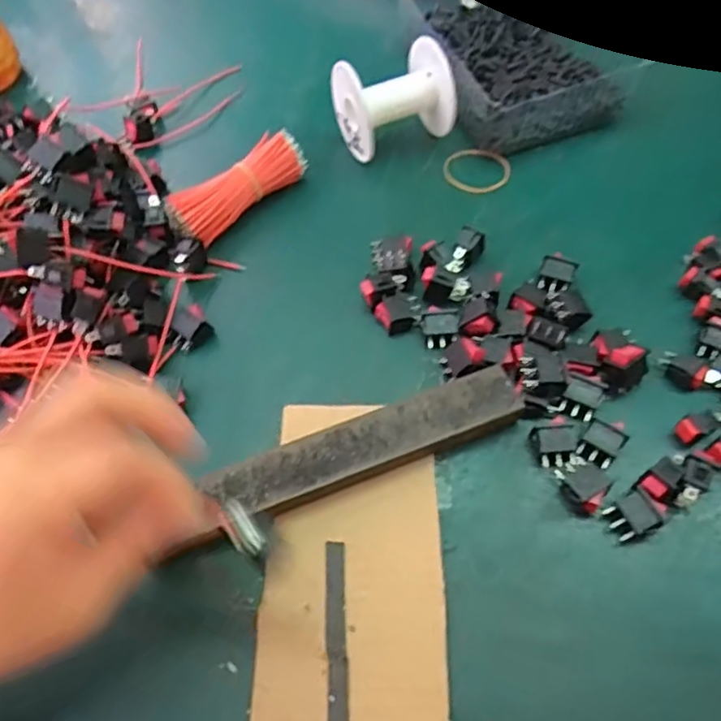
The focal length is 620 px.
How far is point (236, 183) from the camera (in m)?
0.40
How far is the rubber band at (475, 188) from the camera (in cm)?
44.1
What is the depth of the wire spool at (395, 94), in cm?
43.6
